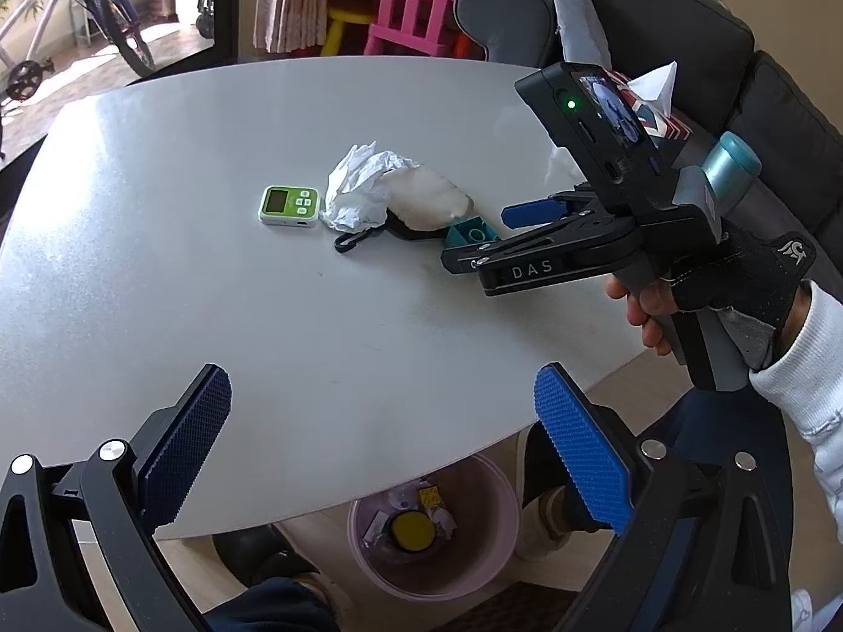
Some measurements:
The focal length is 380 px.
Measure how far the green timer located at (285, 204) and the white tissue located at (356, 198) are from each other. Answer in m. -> Straight line: 0.062 m.
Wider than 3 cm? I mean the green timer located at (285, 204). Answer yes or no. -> Yes.
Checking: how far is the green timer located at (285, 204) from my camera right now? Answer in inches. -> Looks like 11.3 in.
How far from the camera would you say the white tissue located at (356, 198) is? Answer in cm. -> I'd estimate 26.7 cm.
